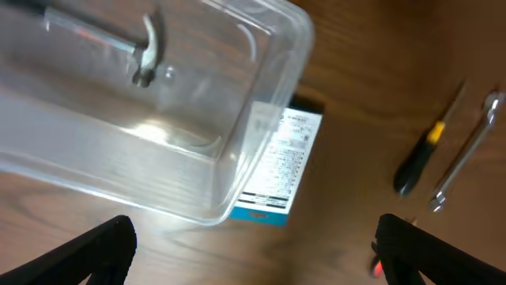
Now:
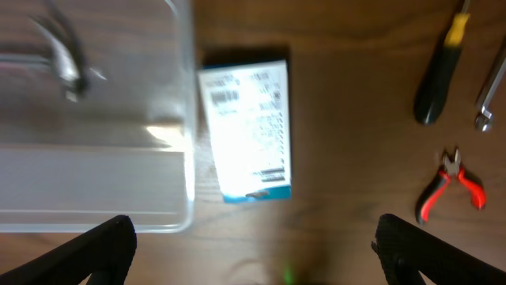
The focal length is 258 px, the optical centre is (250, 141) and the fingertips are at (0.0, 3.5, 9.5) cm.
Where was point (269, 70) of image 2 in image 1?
[308, 117]
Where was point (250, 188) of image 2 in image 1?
[254, 207]
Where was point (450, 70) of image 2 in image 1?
[426, 158]
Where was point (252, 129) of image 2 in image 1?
[276, 158]
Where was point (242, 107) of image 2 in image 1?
[277, 138]
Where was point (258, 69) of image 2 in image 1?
[301, 114]
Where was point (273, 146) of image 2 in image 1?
[287, 177]
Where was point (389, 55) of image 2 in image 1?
[387, 134]
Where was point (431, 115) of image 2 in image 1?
[406, 188]
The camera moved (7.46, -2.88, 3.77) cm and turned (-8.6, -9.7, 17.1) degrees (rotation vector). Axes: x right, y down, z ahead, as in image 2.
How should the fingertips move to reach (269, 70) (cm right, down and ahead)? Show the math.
In image 1: (308, 117)
Lens distortion: small
Without the rotation = (308, 117) rotated by (8.6, 9.7, -17.1) degrees = (341, 51)
Parallax in x = 341 − 269 = 72 px
Pixels from centre = 341 − 250 = 91 px
Depth = (focal length × move right − pixels from centre × move ahead) ÷ parallax = (258 × 7.46 − 91 × 3.77) ÷ 72 = (1924.68 − 343.07) ÷ 72 = 1581.61 ÷ 72 = 22.0 cm
Right of the camera = (x − centre x) × depth ÷ focal length = (269 − 250) × 22.0 ÷ 258 = 1.6 cm
Down from the camera = (y − centre y) × depth ÷ focal length = (70 − 141) × 22.0 ÷ 258 = -6.1 cm
Offset = (right, down, depth) − fingertips = (1.6, -6.1, 22.0) − (0.0, 3.5, 9.5) = (1.6, -9.6, 12.5) cm
Between the fingers? no
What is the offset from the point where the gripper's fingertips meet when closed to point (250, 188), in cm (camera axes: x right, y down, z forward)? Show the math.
In image 1: (254, 207)
Lens distortion: small
Without the rotation = (254, 207) rotated by (8.6, 9.7, -17.1) degrees = (311, 158)
Parallax in x = 311 − 250 = 61 px
Pixels from centre = 311 − 250 = 61 px
Depth = (focal length × move right − pixels from centre × move ahead) ÷ parallax = (258 × 7.46 − 61 × 3.77) ÷ 61 = (1924.68 − 229.97) ÷ 61 = 1694.71 ÷ 61 = 27.8 cm
Right of the camera = (x − centre x) × depth ÷ focal length = (250 − 250) × 27.8 ÷ 258 = 0.0 cm
Down from the camera = (y − centre y) × depth ÷ focal length = (188 − 141) × 27.8 ÷ 258 = 5.1 cm
Offset = (right, down, depth) − fingertips = (0.0, 5.1, 27.8) − (0.0, 3.5, 9.5) = (0.0, 1.6, 18.3) cm
Between the fingers? no
